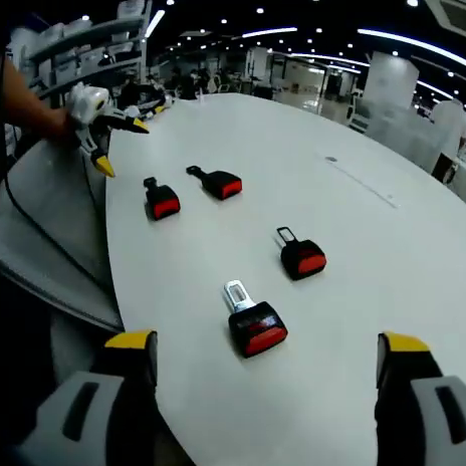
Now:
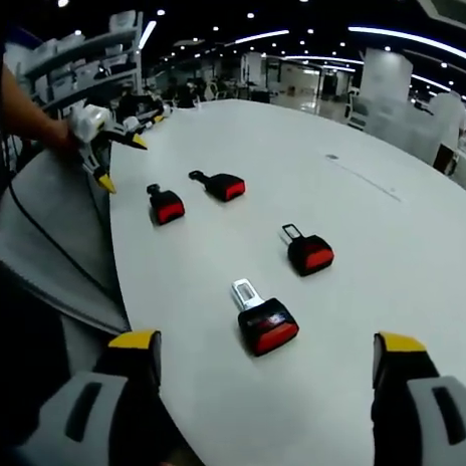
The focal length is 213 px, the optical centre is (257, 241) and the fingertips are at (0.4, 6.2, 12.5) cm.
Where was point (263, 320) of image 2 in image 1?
[253, 323]
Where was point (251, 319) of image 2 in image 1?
[241, 322]
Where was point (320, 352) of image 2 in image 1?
[310, 356]
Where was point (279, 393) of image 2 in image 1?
[268, 396]
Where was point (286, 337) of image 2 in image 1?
[275, 341]
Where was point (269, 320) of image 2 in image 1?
[259, 324]
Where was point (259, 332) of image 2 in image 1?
[249, 334]
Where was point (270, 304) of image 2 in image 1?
[261, 308]
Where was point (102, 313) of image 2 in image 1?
[95, 307]
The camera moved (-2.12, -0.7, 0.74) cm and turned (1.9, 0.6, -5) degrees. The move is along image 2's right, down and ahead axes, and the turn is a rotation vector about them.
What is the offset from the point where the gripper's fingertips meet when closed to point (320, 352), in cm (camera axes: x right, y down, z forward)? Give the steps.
Same point in image 1: (310, 356)
Lens distortion: too large to triangulate
Depth by eye ~ 19.5 cm
Right of the camera ~ 6.7 cm
Down from the camera ~ 11.7 cm
Offset = (right, down, depth) - fingertips = (6.7, 11.7, 19.5) - (0.4, 6.2, 12.5) = (6.3, 5.5, 7.0) cm
Between the fingers? no
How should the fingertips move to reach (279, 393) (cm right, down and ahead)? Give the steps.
Same point in image 1: (268, 396)
Lens distortion: too large to triangulate
Depth by eye ~ 16.4 cm
Right of the camera ~ 2.1 cm
Down from the camera ~ 14.5 cm
Offset = (right, down, depth) - fingertips = (2.1, 14.5, 16.4) - (0.4, 6.2, 12.5) = (1.7, 8.3, 3.9) cm
Between the fingers? no
